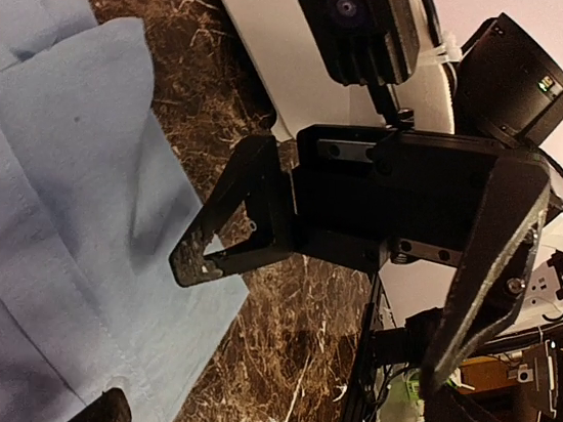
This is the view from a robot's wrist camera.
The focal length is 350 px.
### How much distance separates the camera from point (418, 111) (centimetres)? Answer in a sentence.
The image puts point (418, 111) at a depth of 15.0 centimetres.

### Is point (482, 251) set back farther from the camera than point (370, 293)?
nope

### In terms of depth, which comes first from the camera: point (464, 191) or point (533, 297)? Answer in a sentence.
Looking at point (464, 191) and point (533, 297), what sits nearer the lens is point (464, 191).

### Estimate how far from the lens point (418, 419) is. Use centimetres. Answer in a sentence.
In camera coordinates, point (418, 419) has a depth of 80.4 centimetres.

